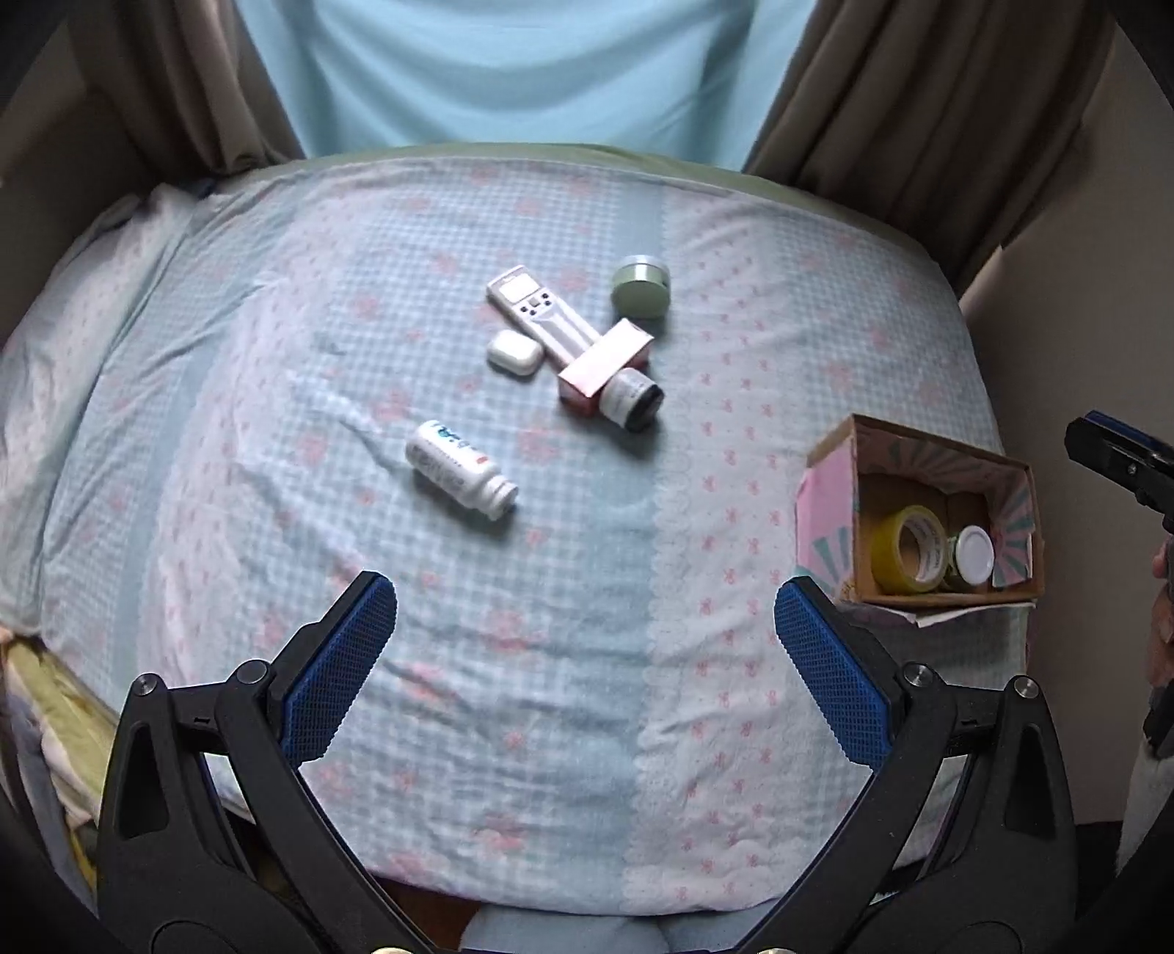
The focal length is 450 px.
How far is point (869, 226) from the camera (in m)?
0.66
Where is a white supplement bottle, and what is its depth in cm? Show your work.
Position in the image: (442, 455)
Edge pixels: (445, 491), (477, 449)
Size in the image = sqrt((477 - 445)^2 + (491 - 449)^2) = 53 px
Physical size ≈ 4.7 cm
Distance = focal length * physical size / size in the image = 450 * 4.7 / 53 = 39.9 cm
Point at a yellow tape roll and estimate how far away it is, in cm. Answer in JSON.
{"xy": [910, 538], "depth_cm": 42.4}
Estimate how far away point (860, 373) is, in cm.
50.7
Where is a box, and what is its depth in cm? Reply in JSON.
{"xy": [870, 468], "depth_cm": 43.2}
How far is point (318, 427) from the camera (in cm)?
43.5
